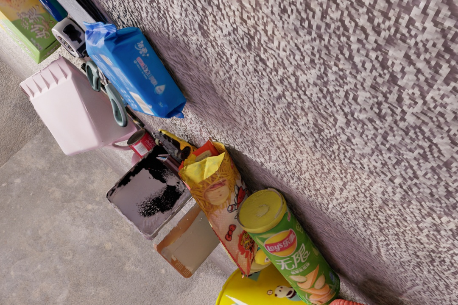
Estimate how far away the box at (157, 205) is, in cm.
82.8
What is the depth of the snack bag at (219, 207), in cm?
59.3
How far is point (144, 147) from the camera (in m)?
0.882
